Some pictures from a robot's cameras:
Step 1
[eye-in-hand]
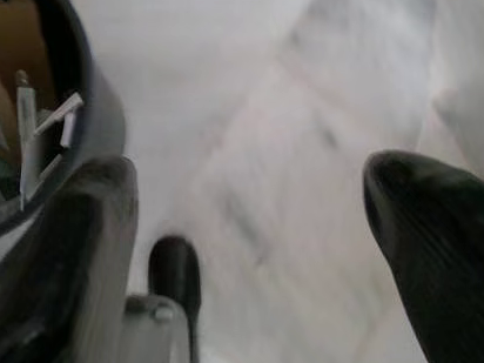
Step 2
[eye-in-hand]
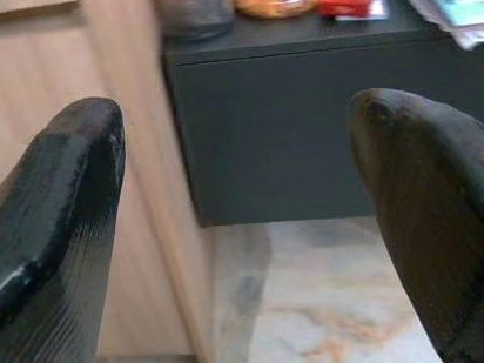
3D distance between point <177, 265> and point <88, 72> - 28.5cm.
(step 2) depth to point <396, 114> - 8.4cm.
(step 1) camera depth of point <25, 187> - 39.7cm.
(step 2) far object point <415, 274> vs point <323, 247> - Point <323, 247>.
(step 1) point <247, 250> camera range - 64.4cm.
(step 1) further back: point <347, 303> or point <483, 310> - Point <347, 303>.
